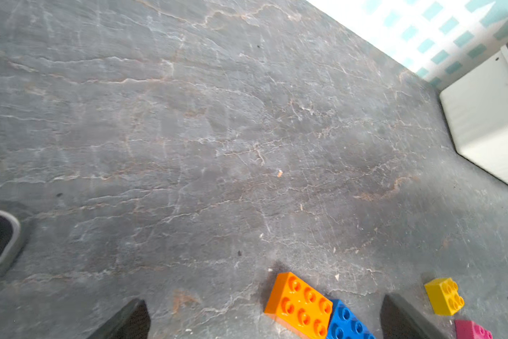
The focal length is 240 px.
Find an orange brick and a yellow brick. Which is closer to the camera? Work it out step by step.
Orange brick: at (300, 308), depth ≈ 18.5 cm
Yellow brick: at (448, 303), depth ≈ 27.8 cm
Compare the depths: 18.5 < 27.8
Answer: orange brick
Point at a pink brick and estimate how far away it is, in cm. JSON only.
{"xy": [474, 337], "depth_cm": 27.9}
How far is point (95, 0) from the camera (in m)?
0.217
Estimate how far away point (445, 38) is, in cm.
53.9
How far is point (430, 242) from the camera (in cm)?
33.8
